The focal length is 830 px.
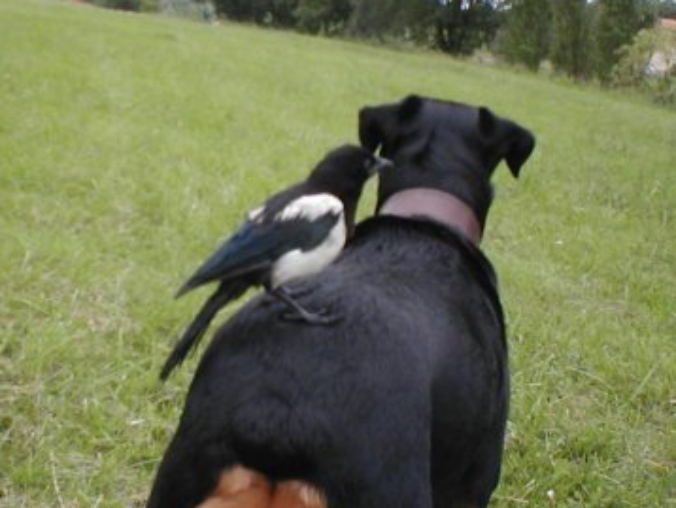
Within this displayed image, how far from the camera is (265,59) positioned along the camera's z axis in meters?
18.8

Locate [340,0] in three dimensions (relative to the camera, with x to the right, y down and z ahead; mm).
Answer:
(173, -15062, 48331)

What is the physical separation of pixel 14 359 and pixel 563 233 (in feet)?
15.0

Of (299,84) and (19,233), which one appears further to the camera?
(299,84)

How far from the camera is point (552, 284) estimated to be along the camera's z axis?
214 inches

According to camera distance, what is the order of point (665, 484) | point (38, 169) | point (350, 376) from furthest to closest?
point (38, 169) > point (665, 484) > point (350, 376)

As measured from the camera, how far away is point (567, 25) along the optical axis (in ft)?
96.4

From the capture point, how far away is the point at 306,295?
2001 mm

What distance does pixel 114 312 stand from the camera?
4194 millimetres

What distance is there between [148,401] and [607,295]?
3.29 meters

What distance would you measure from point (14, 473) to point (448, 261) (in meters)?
1.72

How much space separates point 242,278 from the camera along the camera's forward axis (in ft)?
7.27

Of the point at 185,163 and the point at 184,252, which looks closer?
the point at 184,252

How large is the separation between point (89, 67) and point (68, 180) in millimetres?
6774

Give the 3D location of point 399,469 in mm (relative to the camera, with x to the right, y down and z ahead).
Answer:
(116, 410, 1623)

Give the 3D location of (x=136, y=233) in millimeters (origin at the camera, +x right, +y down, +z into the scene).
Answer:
(-1320, -137, 5383)

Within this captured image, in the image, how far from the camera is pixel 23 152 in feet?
21.9

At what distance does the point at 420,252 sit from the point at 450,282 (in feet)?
0.44

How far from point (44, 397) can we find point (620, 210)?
597cm

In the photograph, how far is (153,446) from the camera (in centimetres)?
321

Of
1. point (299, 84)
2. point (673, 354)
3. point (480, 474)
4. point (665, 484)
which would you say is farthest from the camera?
point (299, 84)

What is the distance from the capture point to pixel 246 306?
6.65 feet

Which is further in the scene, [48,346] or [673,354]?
[673,354]
